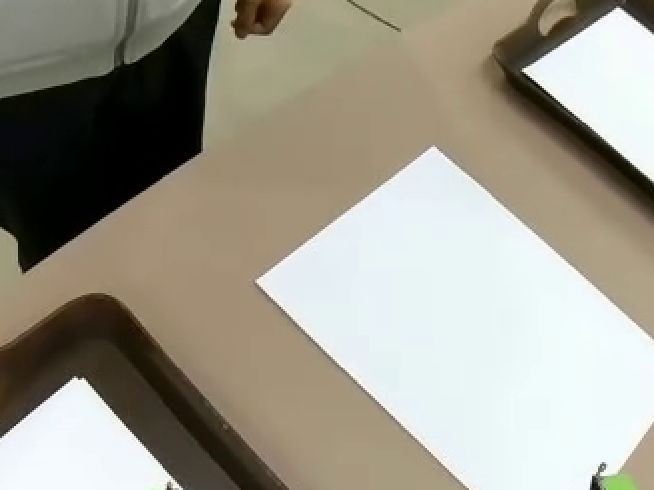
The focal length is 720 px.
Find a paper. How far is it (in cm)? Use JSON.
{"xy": [463, 325], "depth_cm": 54.9}
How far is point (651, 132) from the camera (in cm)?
69.3
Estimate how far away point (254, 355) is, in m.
0.506
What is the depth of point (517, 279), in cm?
57.9
